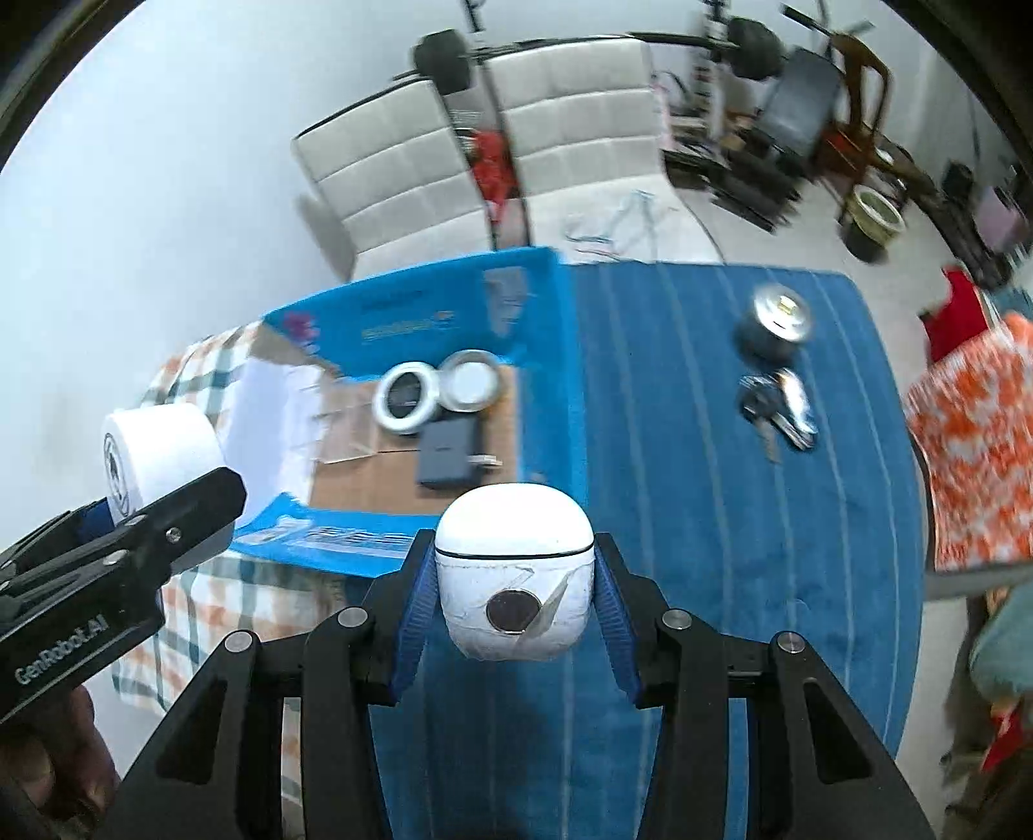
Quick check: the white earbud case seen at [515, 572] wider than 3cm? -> yes
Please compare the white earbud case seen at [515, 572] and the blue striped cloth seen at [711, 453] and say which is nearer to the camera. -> the white earbud case
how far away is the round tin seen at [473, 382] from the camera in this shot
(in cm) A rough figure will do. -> approx. 36cm
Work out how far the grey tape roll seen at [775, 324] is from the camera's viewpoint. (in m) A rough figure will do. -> approx. 0.30m
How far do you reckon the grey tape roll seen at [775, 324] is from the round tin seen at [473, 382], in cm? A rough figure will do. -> approx. 29cm
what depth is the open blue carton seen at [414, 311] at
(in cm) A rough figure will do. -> approx. 35cm
